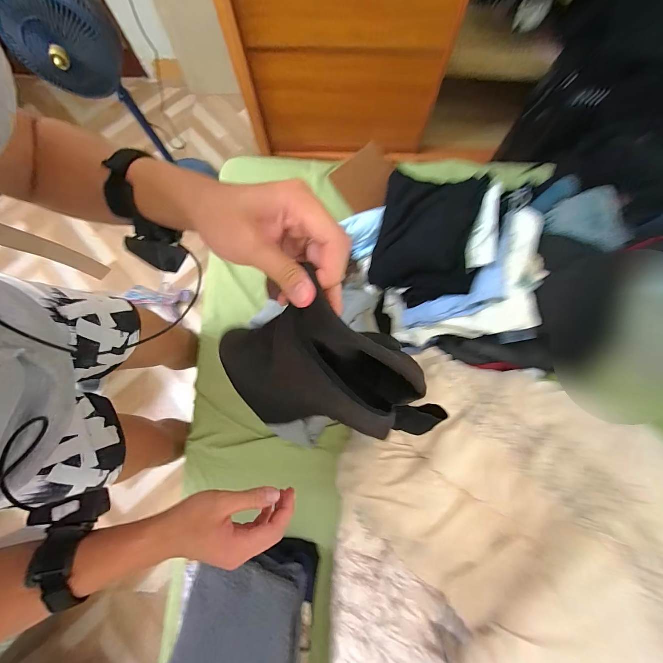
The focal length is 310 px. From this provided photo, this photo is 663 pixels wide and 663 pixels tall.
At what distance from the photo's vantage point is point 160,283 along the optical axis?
1391mm

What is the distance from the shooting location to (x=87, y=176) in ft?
1.024

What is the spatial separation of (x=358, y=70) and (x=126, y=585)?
6.727ft

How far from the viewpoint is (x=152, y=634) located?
3.972 ft

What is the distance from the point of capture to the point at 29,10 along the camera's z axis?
2.256ft

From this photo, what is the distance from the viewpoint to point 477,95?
3.898 feet

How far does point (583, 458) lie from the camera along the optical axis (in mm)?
550

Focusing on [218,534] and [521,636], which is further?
[521,636]

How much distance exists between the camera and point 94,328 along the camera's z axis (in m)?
0.563

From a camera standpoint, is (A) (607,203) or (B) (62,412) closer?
(B) (62,412)

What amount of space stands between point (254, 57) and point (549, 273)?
1.077 m

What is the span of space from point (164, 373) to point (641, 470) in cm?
148.8

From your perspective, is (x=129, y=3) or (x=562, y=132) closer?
(x=562, y=132)

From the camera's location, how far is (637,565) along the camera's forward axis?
48.1cm

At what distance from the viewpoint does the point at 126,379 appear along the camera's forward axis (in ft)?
4.176

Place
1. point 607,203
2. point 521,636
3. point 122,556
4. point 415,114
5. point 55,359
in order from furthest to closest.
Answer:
point 415,114 > point 607,203 > point 521,636 > point 55,359 > point 122,556

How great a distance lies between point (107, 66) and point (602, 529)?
146.9cm

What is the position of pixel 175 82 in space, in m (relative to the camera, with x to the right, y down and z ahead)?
(-0.758, -1.211, 1.503)

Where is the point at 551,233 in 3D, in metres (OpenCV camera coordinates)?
(0.556, -0.247, 0.781)

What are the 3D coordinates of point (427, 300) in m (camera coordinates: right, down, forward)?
(0.237, -0.076, 0.763)

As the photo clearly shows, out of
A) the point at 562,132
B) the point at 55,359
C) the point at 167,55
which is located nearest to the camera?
the point at 55,359

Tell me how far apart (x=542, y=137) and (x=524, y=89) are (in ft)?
0.770

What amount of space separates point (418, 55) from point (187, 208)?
1076 millimetres
